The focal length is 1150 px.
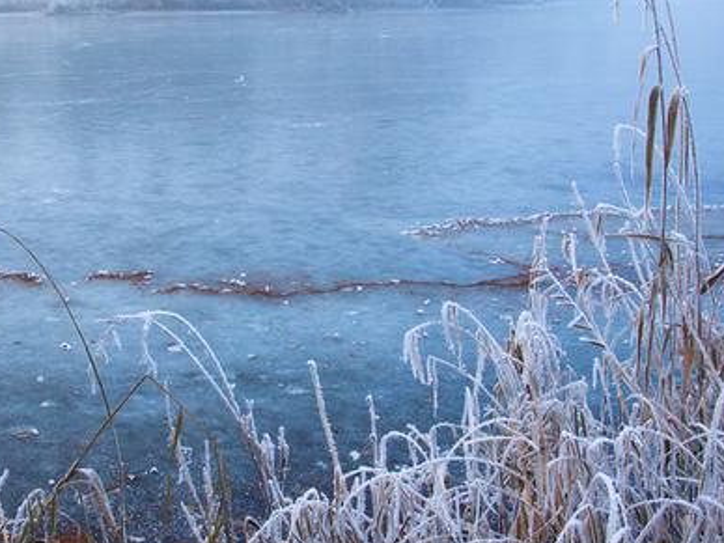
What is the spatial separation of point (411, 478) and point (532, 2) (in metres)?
51.8

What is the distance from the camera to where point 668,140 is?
2244 mm

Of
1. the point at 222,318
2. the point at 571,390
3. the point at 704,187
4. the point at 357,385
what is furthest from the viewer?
the point at 704,187

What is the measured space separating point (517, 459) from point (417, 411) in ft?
6.53

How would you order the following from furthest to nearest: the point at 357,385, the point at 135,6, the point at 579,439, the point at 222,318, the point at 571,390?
the point at 135,6 > the point at 222,318 > the point at 357,385 > the point at 571,390 > the point at 579,439

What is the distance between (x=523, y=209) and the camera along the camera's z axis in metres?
8.31

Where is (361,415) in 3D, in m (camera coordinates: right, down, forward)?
(-0.01, 0.54, 4.37)

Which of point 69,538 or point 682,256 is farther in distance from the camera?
point 69,538

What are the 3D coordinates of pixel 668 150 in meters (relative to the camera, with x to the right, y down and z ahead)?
(0.58, -0.23, 2.27)

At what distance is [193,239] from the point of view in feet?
23.3

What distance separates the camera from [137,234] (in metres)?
7.24

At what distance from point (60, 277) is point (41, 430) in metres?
2.23

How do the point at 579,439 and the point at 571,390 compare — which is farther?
the point at 571,390

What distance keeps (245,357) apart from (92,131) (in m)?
7.31

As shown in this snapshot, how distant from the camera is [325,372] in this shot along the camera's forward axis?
15.8 feet

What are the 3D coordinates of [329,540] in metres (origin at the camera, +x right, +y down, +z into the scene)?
(-0.07, 0.53, 2.29)

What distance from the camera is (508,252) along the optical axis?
6.98m

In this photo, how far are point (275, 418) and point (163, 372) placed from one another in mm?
689

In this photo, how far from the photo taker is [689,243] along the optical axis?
2663 millimetres

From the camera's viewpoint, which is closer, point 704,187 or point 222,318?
point 222,318

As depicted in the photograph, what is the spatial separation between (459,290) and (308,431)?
2078 mm

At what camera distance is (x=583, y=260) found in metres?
6.81

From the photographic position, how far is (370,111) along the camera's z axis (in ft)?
44.9
